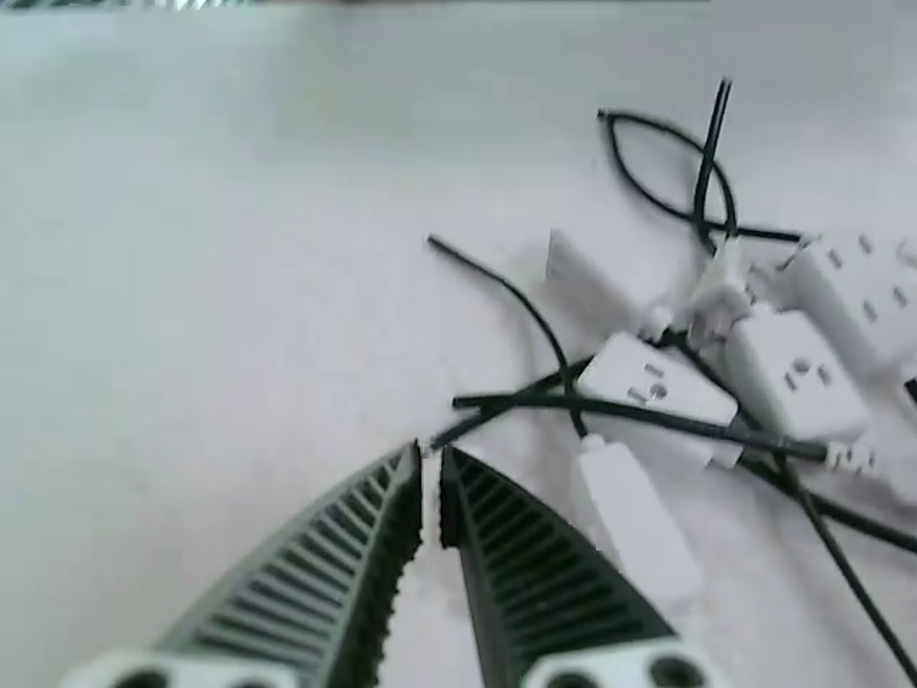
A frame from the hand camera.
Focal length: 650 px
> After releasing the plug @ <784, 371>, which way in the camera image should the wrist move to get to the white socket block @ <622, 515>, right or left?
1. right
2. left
2
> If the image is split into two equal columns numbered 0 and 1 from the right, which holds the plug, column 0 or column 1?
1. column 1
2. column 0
2
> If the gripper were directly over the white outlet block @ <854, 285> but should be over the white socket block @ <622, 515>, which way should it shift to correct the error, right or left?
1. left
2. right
1
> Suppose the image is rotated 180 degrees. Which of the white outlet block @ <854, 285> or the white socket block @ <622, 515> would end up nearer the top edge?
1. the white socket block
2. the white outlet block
1
